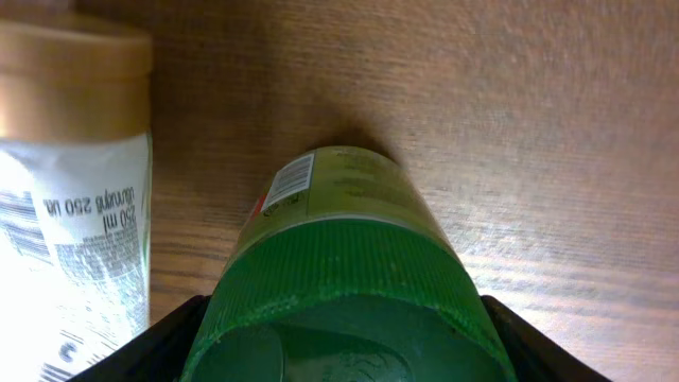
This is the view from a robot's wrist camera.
If the picture were mirrored horizontally, on which side of the barcode label seen at x=293, y=176 would the small barcode seen at x=19, y=226 show up, left or right?
A. right B. left
A. right
To swap the barcode label seen at x=293, y=176 and the small barcode seen at x=19, y=226, which way should someone at the camera slide the barcode label seen at x=293, y=176, right or left?
A. right B. left
B. left
